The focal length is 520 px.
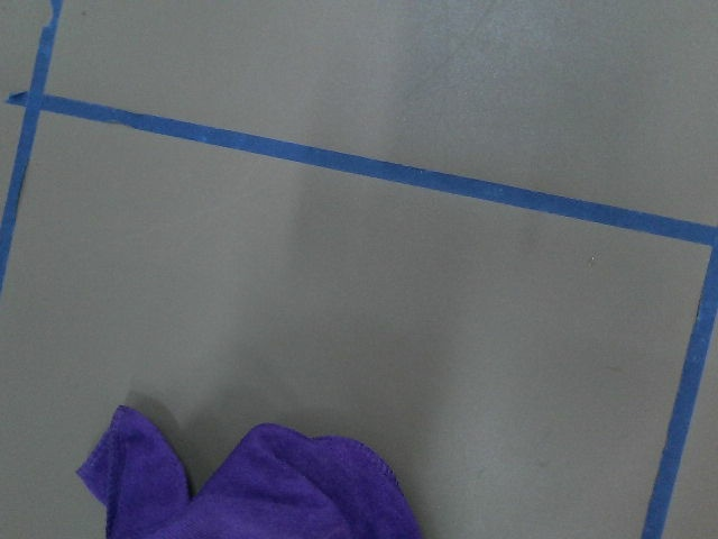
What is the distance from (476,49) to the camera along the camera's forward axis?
0.930ft

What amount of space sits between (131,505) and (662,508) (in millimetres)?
286

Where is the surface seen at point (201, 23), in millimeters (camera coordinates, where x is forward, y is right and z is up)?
(303, -93, 143)

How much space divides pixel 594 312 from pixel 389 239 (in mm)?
116

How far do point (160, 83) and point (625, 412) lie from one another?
1.048 ft

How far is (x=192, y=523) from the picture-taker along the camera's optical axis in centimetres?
25.1

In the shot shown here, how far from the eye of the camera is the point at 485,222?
28.3 cm

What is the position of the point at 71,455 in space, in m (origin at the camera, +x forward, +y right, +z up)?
(0.316, -0.177, -0.114)

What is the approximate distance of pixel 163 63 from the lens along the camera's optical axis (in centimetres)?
30.6

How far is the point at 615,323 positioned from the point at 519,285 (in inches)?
2.08

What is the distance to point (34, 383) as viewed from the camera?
0.318 m

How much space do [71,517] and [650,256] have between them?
0.368m

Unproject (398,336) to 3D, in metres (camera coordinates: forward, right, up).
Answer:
(0.289, 0.021, -0.038)

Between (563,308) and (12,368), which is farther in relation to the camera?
(12,368)

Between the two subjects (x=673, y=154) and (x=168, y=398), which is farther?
(x=168, y=398)

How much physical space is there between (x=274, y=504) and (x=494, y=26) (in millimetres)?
279

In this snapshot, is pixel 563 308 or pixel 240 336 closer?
pixel 563 308

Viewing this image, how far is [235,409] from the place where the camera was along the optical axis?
0.993 ft

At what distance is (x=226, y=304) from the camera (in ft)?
0.991

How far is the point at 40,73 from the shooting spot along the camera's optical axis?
0.316 meters

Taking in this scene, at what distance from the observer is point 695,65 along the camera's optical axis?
269mm
